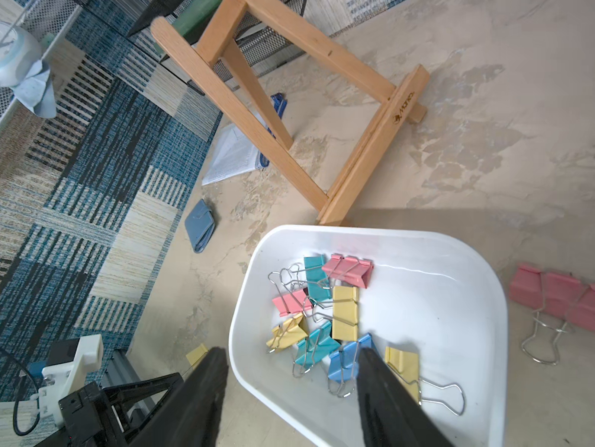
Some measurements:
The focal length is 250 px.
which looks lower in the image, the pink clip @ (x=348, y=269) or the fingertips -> In the image, the fingertips appear lower than the pink clip @ (x=348, y=269).
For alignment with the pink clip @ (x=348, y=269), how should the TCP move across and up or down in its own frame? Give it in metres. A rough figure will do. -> Move 0.06 m right and 0.08 m down.
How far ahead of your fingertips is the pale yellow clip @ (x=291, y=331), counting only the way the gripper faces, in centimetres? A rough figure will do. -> Still 15 cm.
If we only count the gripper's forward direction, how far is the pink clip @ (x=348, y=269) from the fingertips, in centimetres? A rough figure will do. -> The pink clip @ (x=348, y=269): 16 cm.
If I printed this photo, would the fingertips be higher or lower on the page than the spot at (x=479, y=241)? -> In the photo, the fingertips appear lower than the spot at (x=479, y=241).
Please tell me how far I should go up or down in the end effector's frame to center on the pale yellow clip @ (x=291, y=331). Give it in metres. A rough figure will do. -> It's 0.15 m down.
